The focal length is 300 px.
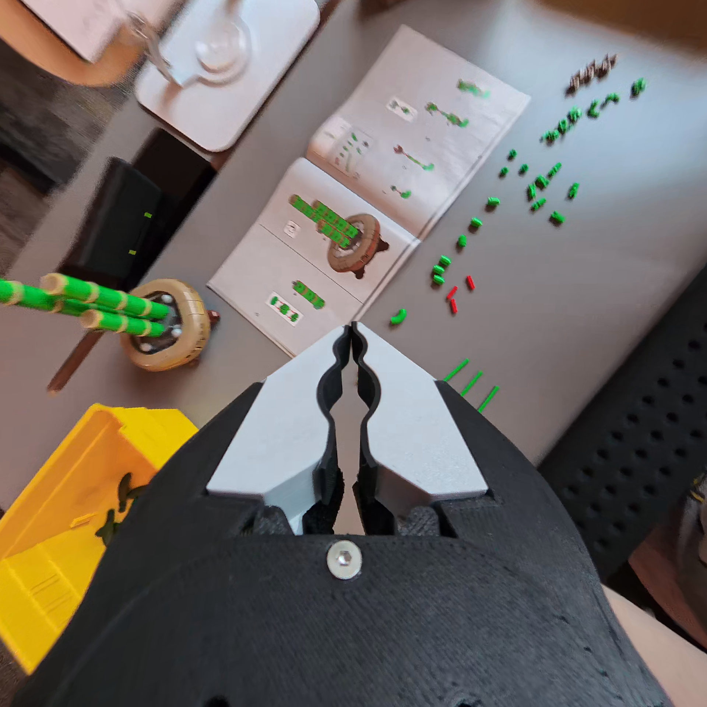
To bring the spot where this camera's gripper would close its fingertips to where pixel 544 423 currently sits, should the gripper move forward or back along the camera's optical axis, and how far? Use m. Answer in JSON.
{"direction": "forward", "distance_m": 0.152}

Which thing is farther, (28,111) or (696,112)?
(28,111)

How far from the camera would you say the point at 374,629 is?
0.043 metres

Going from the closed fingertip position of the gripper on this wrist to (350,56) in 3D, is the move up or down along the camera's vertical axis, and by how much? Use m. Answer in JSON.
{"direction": "up", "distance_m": 0.345}

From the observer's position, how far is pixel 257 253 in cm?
36.1

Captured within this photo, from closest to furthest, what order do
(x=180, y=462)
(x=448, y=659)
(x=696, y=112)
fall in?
(x=448, y=659) < (x=180, y=462) < (x=696, y=112)

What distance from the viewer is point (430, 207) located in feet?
1.084

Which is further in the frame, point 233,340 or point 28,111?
point 28,111

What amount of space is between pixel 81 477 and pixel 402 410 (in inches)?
15.39

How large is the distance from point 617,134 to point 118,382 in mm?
638

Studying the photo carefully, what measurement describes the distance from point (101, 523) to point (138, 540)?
44.8cm

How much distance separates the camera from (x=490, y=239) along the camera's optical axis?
12.74 inches

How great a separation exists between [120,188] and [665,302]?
589mm

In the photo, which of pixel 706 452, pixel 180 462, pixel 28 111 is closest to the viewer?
pixel 180 462

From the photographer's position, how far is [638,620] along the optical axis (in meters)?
0.206

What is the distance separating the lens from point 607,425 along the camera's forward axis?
0.278m

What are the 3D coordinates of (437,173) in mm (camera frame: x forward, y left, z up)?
(335, -95, 204)

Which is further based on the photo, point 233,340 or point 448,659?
point 233,340

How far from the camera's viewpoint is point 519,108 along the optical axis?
0.327 meters

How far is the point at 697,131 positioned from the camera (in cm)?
30.0

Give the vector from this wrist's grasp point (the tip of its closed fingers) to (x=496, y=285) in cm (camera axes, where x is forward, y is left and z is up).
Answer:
(16.7, -15.5, 5.9)

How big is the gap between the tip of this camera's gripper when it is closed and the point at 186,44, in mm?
498

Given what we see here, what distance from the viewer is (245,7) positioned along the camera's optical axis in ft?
1.238

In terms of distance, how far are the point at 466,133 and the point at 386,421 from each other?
38.5 cm

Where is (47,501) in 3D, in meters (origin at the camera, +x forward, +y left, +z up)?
(0.294, 0.304, -0.147)

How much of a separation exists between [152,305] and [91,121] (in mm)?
1654

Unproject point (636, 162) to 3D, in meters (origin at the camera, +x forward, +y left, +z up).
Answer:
(0.307, -0.292, 0.198)
